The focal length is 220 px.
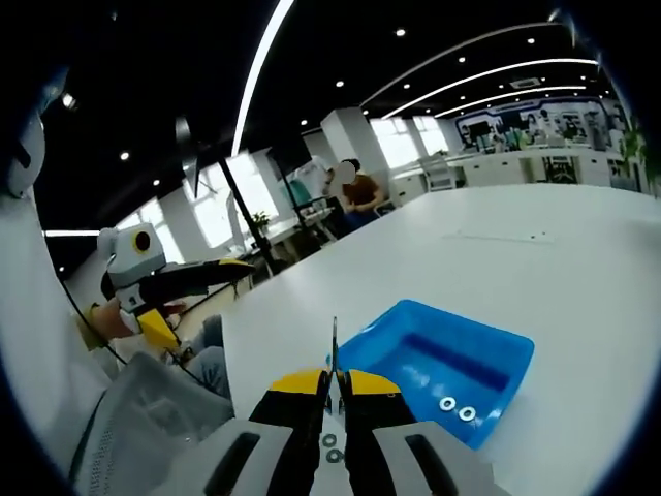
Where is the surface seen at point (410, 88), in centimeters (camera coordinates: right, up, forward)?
(160.9, 368.8, 323.7)

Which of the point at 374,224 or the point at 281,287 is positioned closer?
the point at 281,287

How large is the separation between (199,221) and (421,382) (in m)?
4.45

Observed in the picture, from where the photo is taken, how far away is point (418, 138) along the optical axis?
5101mm

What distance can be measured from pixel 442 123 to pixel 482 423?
7.34 m

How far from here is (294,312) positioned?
44.9 centimetres

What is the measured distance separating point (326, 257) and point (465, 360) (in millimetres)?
564

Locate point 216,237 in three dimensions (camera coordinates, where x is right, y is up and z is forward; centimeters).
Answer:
(-229.1, 52.9, 379.3)

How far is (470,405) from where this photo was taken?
0.445 ft

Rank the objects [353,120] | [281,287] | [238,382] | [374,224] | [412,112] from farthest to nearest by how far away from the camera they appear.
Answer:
[412,112] > [353,120] > [374,224] > [281,287] > [238,382]

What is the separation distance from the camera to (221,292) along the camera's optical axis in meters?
3.84

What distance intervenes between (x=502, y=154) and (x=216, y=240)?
4782 mm

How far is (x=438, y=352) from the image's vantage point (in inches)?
8.26

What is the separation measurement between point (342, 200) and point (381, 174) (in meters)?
0.55

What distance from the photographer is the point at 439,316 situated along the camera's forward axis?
8.00 inches

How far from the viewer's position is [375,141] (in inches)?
149.07

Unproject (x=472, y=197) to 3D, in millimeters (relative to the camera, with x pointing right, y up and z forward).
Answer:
(545, 261, 701)

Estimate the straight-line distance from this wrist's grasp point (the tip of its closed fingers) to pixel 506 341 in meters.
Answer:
0.14

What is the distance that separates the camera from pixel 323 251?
2.612 ft

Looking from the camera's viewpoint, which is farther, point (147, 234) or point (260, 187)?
point (260, 187)

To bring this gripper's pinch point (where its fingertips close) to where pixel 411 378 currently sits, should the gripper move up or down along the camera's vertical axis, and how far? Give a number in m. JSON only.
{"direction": "down", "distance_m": 0.059}

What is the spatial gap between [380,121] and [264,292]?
5.60m

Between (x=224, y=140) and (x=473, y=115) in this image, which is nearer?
(x=224, y=140)

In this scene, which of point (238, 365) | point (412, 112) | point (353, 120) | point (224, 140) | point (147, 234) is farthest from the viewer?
point (412, 112)

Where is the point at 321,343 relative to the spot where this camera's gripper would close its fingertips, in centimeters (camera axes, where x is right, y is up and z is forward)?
(-2.3, -6.0, 19.4)

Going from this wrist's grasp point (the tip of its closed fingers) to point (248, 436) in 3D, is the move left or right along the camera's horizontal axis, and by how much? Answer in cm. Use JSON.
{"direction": "left", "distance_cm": 2.9}

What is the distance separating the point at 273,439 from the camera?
45 mm
